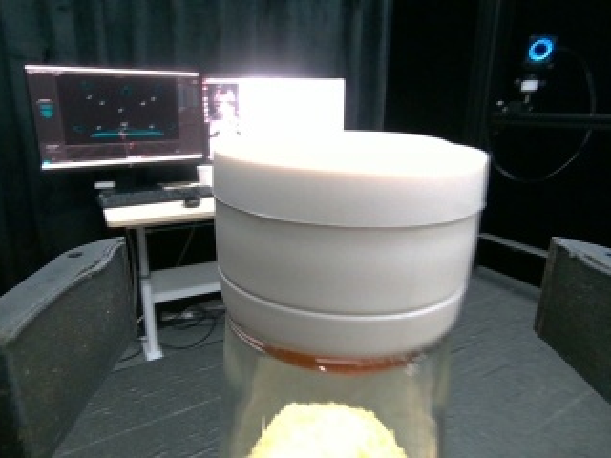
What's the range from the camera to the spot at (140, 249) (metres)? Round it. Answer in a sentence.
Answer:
Along the camera's viewing axis, the spot at (140, 249) is 1.6 m out.
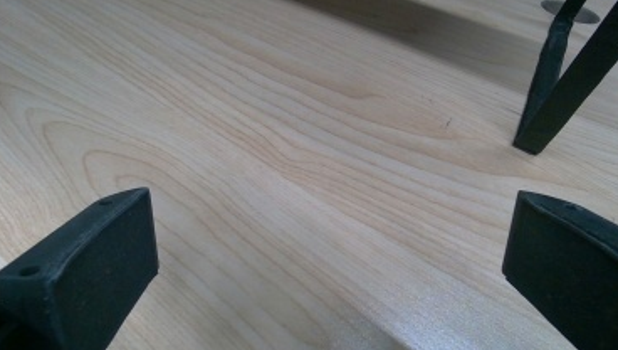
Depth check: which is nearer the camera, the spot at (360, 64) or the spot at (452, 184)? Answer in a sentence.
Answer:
Comparing the spot at (360, 64) and the spot at (452, 184), the smaller distance from the camera belongs to the spot at (452, 184).
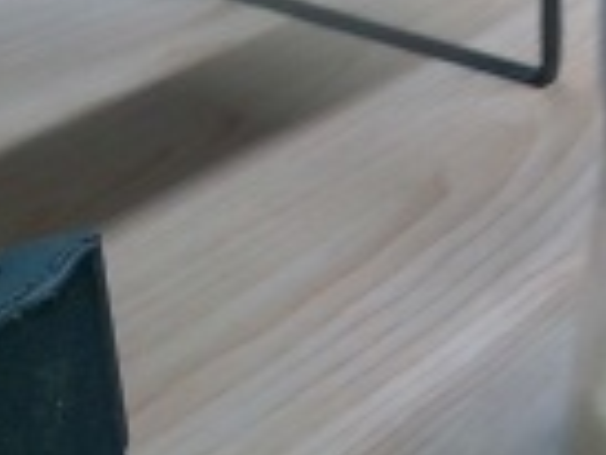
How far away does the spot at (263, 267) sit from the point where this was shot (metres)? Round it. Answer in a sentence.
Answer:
The photo places the spot at (263, 267) at a depth of 0.3 m.
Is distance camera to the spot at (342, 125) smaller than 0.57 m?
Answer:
yes
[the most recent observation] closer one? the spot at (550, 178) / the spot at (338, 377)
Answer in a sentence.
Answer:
Checking the spot at (550, 178) against the spot at (338, 377), the one with less depth is the spot at (338, 377).
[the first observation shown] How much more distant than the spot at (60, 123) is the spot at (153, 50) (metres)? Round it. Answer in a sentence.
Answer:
The camera's distance to the spot at (153, 50) is greater than its distance to the spot at (60, 123) by 0.3 m.
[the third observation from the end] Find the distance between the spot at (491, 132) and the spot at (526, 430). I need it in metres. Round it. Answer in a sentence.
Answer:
From the spot at (491, 132) to the spot at (526, 430) it is 1.0 m.
